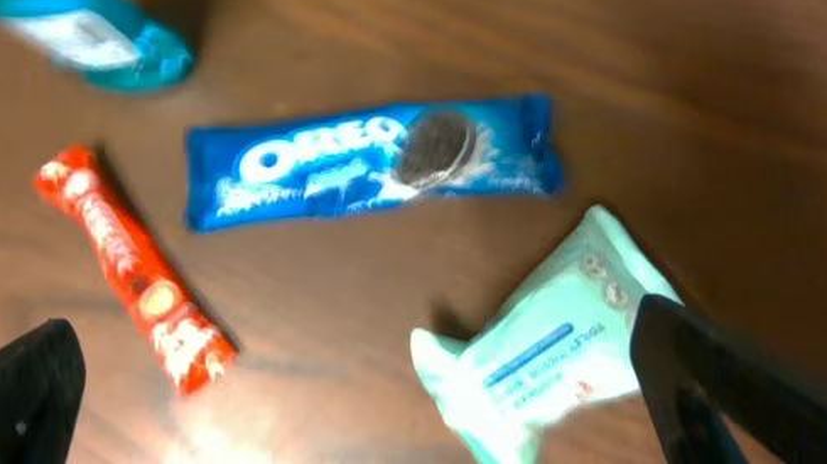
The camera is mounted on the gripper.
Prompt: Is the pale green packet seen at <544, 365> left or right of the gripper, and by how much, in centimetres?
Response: right: 9.3 centimetres

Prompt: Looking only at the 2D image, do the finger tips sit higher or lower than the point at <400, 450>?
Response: higher

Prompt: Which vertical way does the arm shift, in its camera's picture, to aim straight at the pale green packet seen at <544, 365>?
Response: down

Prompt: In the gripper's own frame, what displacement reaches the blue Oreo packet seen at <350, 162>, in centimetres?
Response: right: 0.3 centimetres; down: 5.2 centimetres; forward: 19.1 centimetres

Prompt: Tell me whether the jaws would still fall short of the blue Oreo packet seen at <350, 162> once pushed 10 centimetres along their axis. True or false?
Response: true

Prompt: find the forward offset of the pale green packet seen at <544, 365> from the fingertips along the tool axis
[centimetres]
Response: 12.0 centimetres

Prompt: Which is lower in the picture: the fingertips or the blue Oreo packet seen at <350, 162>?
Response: the fingertips

